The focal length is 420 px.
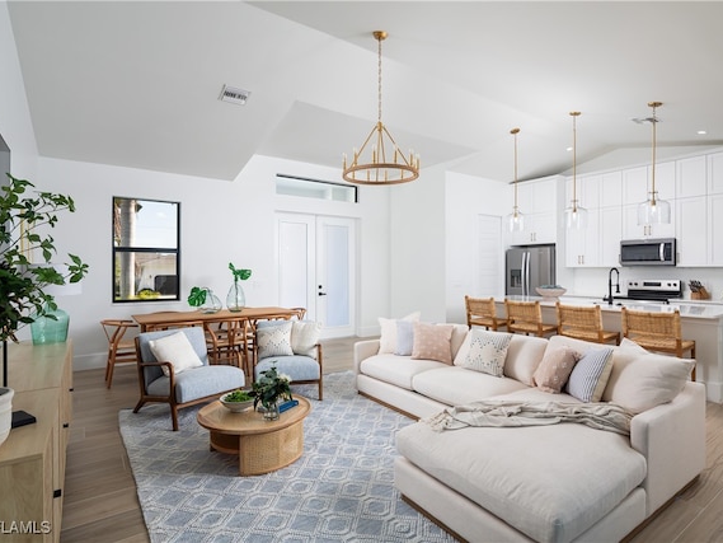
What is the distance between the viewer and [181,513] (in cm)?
237

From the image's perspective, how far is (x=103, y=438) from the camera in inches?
134

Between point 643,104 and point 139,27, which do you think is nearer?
point 139,27

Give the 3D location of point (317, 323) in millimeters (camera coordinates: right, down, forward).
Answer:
(-488, 575, 4671)

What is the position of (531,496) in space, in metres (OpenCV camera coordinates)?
(0.72, 0.94, 1.76)

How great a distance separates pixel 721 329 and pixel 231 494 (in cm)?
469

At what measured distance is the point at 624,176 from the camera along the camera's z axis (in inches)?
257

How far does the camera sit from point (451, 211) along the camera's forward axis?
7057 mm

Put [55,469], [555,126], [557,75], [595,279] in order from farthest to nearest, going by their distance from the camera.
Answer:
[595,279] > [555,126] > [557,75] > [55,469]

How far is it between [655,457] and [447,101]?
4.41 m

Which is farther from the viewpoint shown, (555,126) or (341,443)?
(555,126)

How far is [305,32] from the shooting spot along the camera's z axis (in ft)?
12.7

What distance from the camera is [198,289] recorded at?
5.74 m

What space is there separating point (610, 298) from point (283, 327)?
4040mm

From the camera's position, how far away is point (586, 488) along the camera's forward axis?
1.81 m

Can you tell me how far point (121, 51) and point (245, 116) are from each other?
138 cm

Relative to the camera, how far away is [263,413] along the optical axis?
294 centimetres

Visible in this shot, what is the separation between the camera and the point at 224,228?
645 centimetres

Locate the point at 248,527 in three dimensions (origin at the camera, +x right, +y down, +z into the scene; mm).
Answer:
(-595, 1347, 2241)

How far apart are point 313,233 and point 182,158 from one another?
8.41ft

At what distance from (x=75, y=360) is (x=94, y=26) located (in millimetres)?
3978

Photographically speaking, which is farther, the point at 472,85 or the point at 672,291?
the point at 672,291

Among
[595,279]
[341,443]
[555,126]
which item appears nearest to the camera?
[341,443]
